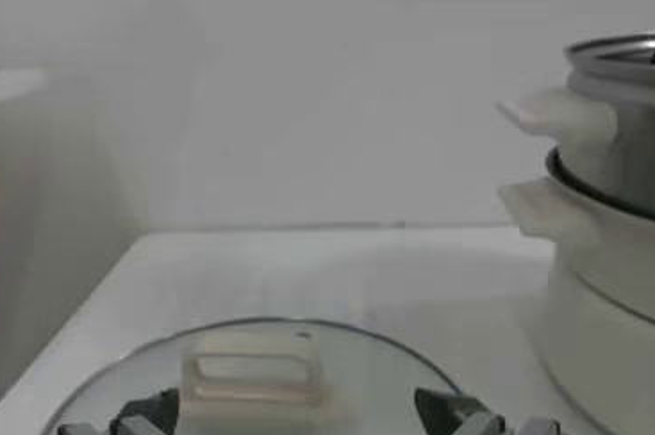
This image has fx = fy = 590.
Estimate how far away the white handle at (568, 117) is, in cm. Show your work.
True span ≈ 5.8 cm
Opposite edges: (517, 101), (614, 132)
Span in pixels = √((614 - 517)² + (132 - 101)²) = 102 px
Distance = focal length · true span / span in pixels = 590 · 5.8 / 102 = 33.5 cm
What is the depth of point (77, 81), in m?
0.674
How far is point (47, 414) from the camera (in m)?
0.414
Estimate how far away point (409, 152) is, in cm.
66.6
